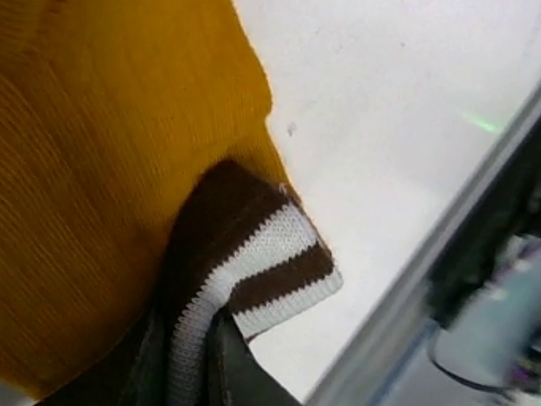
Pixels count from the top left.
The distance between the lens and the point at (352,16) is 17 centimetres.
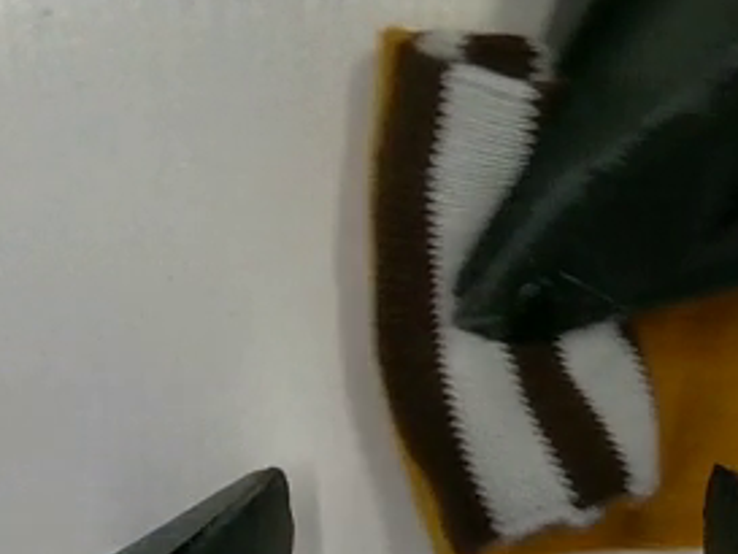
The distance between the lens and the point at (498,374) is 15 centimetres.
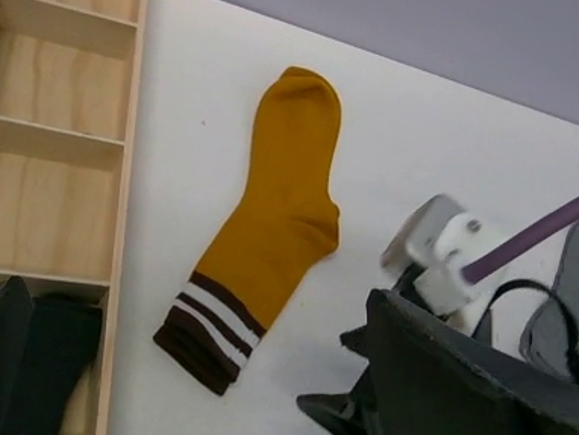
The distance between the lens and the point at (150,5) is 54 centimetres.
